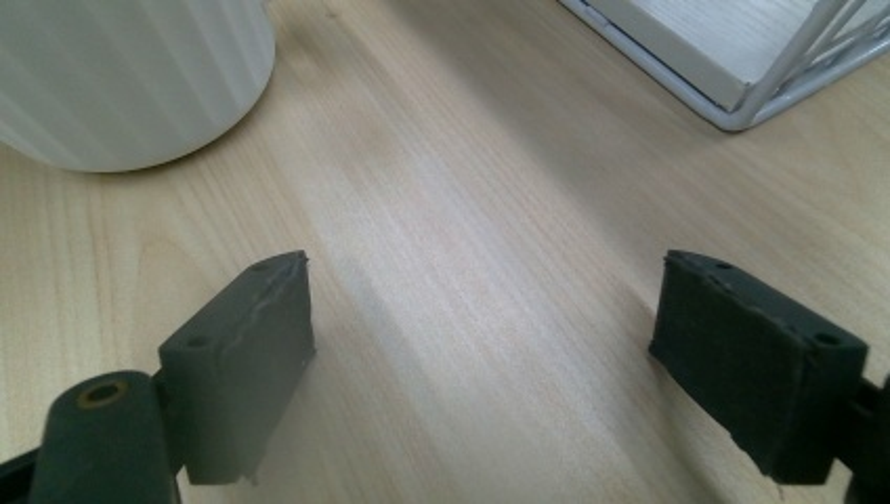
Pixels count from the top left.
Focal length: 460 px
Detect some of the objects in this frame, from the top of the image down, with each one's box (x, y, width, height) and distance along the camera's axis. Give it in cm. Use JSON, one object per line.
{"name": "white ribbed pot", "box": [0, 0, 275, 172], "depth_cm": 9.9}
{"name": "white wire basket", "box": [560, 0, 330, 130], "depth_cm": 12.5}

